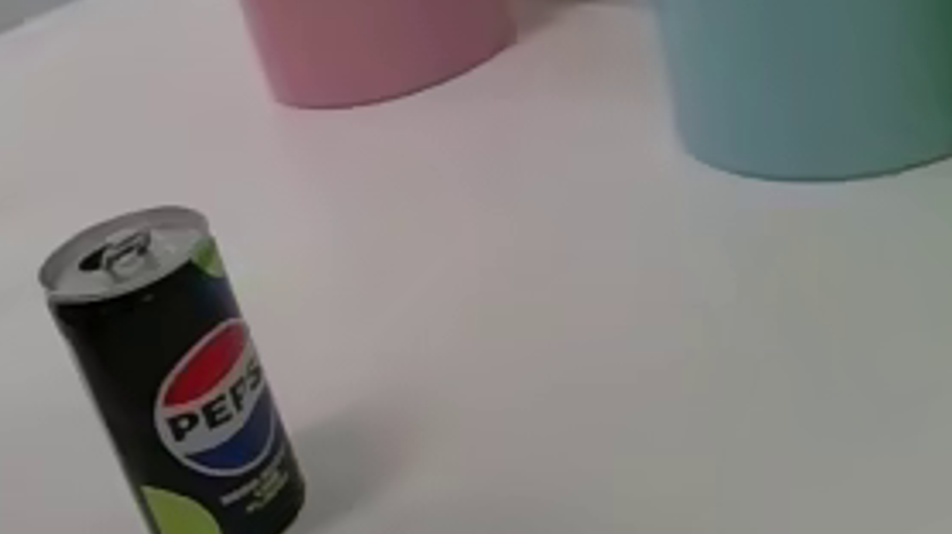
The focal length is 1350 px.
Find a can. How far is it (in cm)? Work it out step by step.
Position in the image: (152, 323)
Opposite edges: (105, 417), (254, 357)
Size in the image = sqrt((254 - 105)**2 + (417 - 357)**2) = 161 px
True size ~ 4.7 cm
Distance = focal length * true size / size in the image = 1350 * 4.7 / 161 = 39.4 cm
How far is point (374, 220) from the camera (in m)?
0.613
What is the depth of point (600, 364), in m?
0.464
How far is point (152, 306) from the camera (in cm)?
37.7
